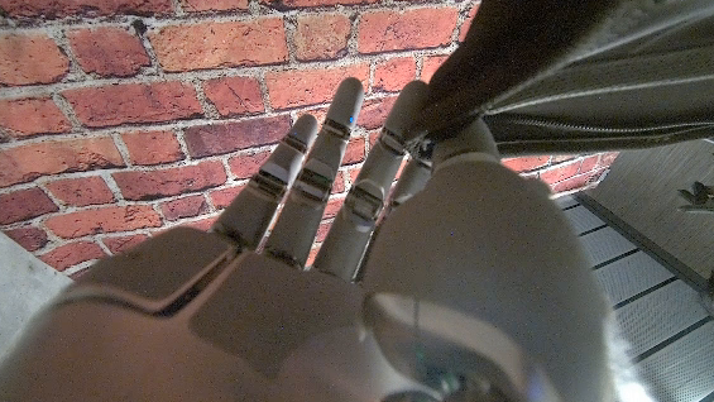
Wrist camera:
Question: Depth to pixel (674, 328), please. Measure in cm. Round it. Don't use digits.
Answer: one hundred thirty-two centimetres

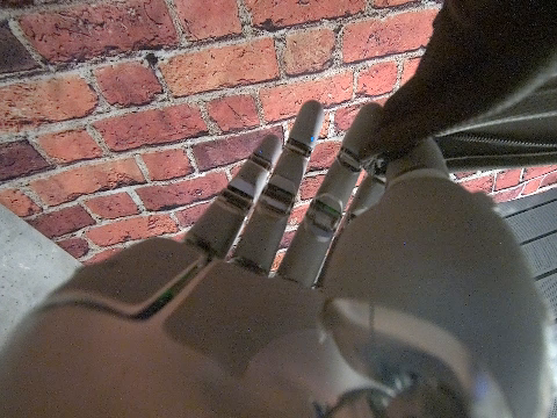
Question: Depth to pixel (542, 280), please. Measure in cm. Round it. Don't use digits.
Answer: one hundred twenty-six centimetres

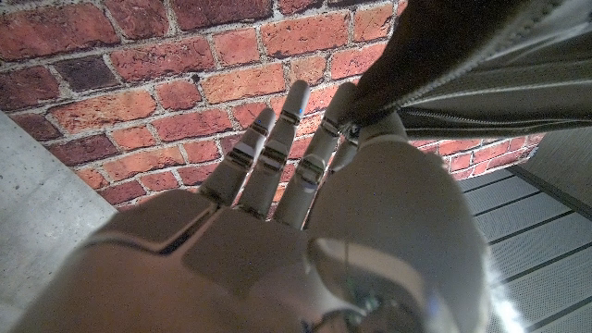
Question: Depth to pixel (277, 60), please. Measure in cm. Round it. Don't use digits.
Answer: forty-six centimetres

